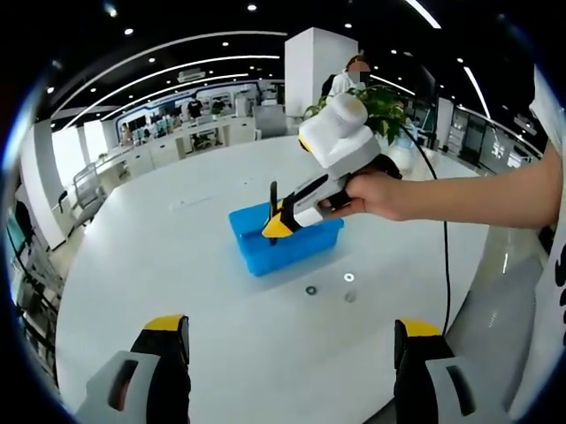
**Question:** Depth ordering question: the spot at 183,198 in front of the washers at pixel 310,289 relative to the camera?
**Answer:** No

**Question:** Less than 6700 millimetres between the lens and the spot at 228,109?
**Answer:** Yes

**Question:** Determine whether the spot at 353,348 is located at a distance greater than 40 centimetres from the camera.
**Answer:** No

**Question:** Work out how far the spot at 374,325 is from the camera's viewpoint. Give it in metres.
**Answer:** 0.213

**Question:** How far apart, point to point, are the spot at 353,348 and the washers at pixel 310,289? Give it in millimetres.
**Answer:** 108

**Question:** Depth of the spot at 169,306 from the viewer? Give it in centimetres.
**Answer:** 22.9

